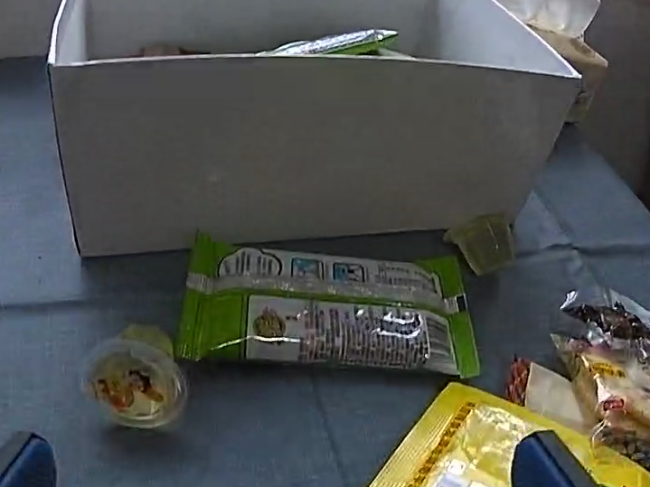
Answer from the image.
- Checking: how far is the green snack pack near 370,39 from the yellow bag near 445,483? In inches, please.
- 11.5 inches
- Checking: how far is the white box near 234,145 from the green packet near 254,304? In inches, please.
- 3.1 inches
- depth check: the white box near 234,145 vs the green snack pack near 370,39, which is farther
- the green snack pack
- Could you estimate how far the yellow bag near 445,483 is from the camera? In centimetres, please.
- 21.0 centimetres
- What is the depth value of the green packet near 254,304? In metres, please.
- 0.271 metres
